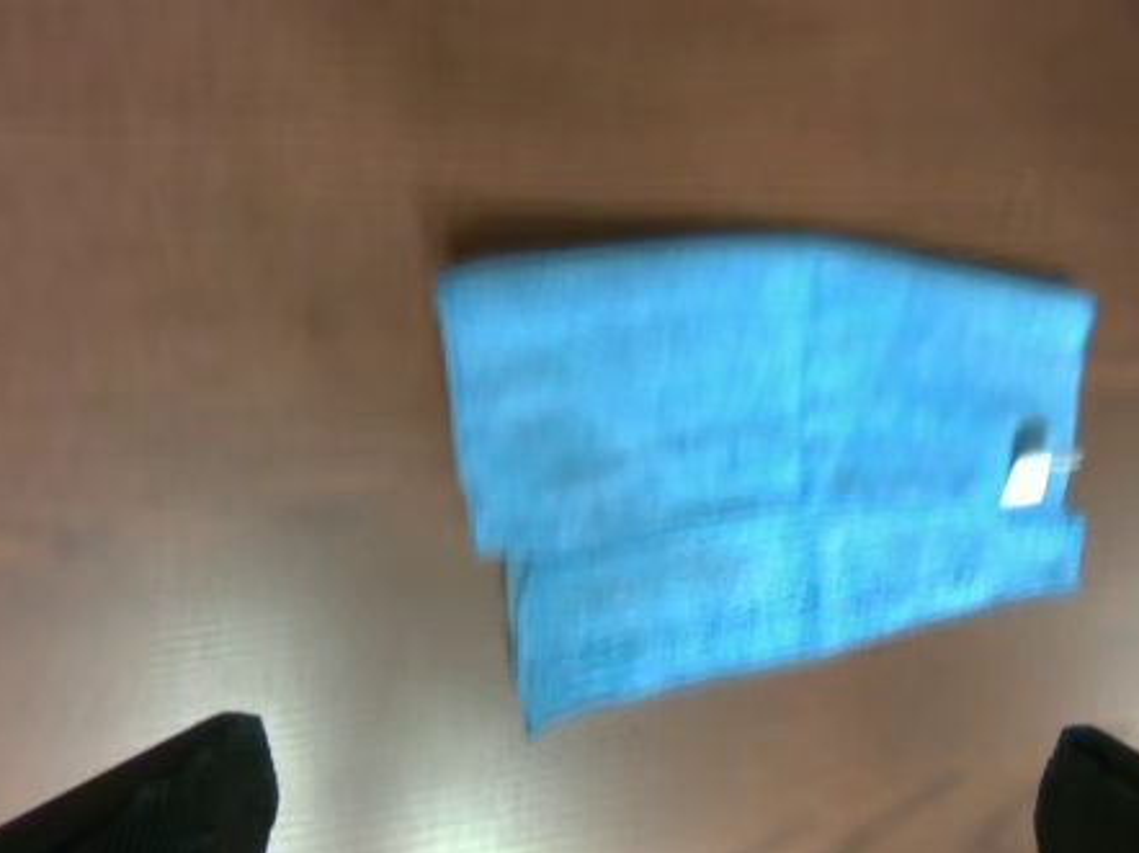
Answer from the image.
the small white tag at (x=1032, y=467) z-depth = 39.1 centimetres
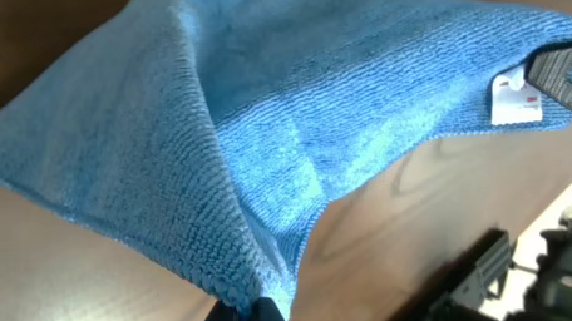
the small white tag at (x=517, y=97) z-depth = 19.2 centimetres
